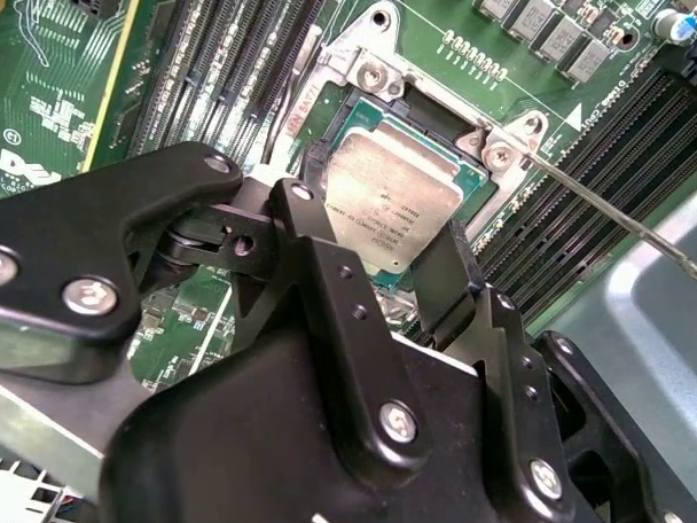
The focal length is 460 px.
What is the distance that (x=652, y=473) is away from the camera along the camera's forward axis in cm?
9.2

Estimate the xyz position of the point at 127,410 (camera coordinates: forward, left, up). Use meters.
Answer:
(0.063, 0.031, -0.021)

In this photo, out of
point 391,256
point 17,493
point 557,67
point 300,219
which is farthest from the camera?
point 17,493

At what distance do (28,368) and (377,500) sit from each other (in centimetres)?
4.9

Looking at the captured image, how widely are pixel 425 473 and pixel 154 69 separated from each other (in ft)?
0.400

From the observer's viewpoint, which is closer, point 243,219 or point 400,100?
point 243,219

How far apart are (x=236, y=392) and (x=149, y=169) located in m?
0.052

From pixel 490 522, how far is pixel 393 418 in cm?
2.2

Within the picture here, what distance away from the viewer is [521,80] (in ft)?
0.432

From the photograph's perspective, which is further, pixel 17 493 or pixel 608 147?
pixel 17 493

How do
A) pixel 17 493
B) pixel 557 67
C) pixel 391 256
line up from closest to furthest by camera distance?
pixel 557 67, pixel 391 256, pixel 17 493

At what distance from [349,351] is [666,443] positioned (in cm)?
11.2

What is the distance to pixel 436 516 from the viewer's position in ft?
0.209

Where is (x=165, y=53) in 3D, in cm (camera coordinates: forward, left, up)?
(12.5, 5.1, 5.8)

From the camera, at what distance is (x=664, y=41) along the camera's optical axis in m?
0.125

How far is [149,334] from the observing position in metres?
0.191

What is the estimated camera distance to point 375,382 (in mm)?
69

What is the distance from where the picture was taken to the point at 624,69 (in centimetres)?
13.0

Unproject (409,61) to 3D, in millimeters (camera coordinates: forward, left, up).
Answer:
(129, -17, 57)

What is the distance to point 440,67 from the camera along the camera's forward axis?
13.0 cm

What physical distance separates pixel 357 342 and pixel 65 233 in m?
0.048

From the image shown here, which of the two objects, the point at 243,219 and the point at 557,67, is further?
the point at 557,67

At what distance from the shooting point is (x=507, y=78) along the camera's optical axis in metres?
0.131
